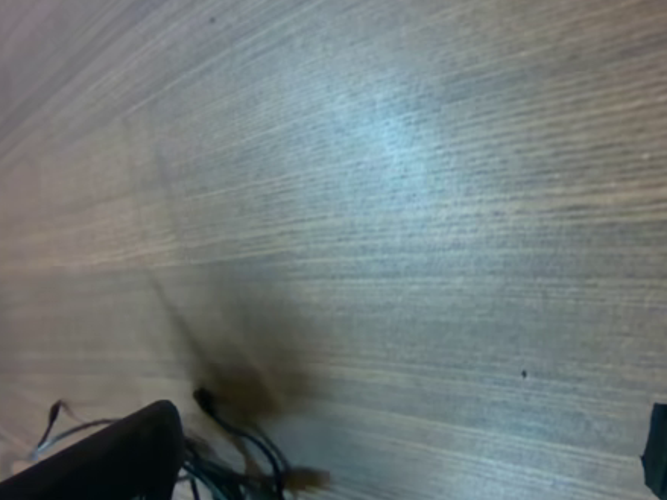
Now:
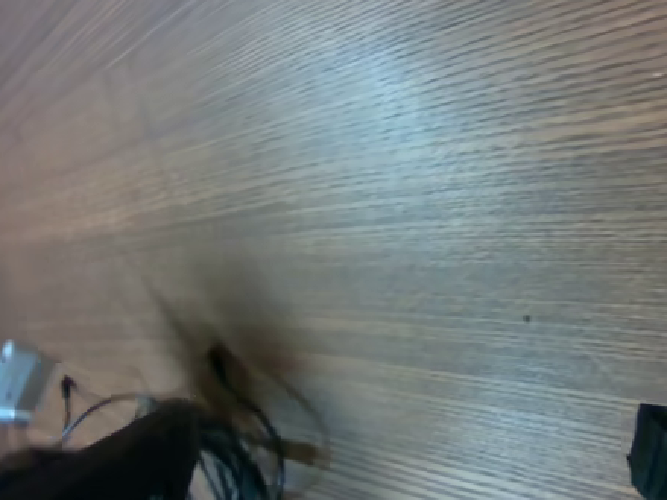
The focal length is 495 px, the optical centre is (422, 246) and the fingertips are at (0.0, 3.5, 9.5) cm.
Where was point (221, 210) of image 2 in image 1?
[228, 255]
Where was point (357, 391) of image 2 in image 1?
[354, 437]
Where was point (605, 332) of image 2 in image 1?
[598, 390]
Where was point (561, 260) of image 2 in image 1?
[557, 321]
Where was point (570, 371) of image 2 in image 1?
[565, 427]
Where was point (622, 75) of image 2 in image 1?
[613, 154]
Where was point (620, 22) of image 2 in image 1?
[613, 107]
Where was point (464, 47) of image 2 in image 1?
[469, 120]
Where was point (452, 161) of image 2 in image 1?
[454, 223]
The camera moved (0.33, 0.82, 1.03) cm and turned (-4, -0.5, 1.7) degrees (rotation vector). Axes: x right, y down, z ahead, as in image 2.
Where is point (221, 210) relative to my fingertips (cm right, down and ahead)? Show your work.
Same point in image 1: (228, 255)
Lens distortion: small
Without the rotation = (228, 255) rotated by (4, 0.5, -1.7) degrees = (233, 226)
Parallax in y = 226 − 210 = 16 px
Pixels from centre = 226 − 246 = -20 px
Depth = (focal length × move down − pixels from centre × move ahead) ÷ parallax = (495 × 0.82 − (-20) × 1.03) ÷ 16 = (405.9 − (-20.6)) ÷ 16 = 426.5 ÷ 16 = 26.7 cm
Right of the camera = (x − centre x) × depth ÷ focal length = (221 − 422) × 26.7 ÷ 495 = -10.8 cm
Down from the camera = (y − centre y) × depth ÷ focal length = (210 − 246) × 26.7 ÷ 495 = -1.9 cm
From the fingertips = (right, down, depth) − fingertips = (-10.8, -1.9, 26.7) − (0.0, 3.5, 9.5) = (-10.8, -5.4, 17.2) cm
Would closing now pinch that exact spot? no
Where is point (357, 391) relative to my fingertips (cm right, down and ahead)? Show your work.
Same point in image 1: (354, 437)
Lens distortion: small
Without the rotation = (354, 437) rotated by (4, 0.5, -1.7) degrees = (365, 400)
Parallax in y = 400 − 391 = 9 px, too small to triangulate
Depth ≈ 24.4 cm
Right of the camera = (x − centre x) × depth ÷ focal length = (357 − 422) × 24.4 ÷ 495 = -3.2 cm
Down from the camera = (y − centre y) × depth ÷ focal length = (391 − 246) × 24.4 ÷ 495 = 7.1 cm
From the fingertips = (right, down, depth) − fingertips = (-3.2, 7.1, 24.4) − (0.0, 3.5, 9.5) = (-3.2, 3.6, 14.9) cm
Would closing now pinch that exact spot? no
